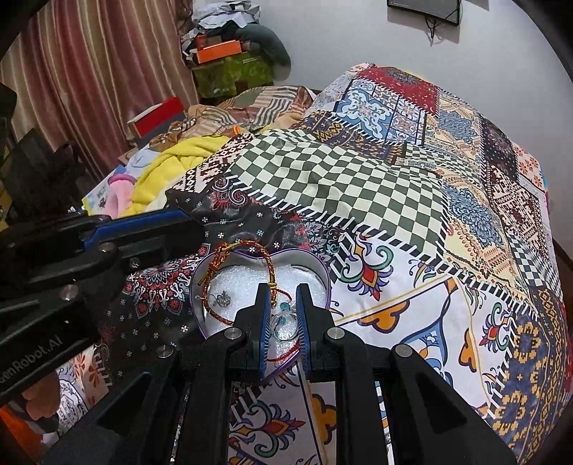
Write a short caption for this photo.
A black gripper reaches towards jewellery in a small dish on a patterned cloth.
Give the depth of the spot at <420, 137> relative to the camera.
About 0.385 m.
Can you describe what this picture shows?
A black gripper is held over a heart-shaped dish with a reddish beaded string and other small jewellery in it, on a bed-like surface covered in patchwork-print fabric, with piles of cloth and a curtain behind.
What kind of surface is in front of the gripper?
A colourful patchwork-print fabric
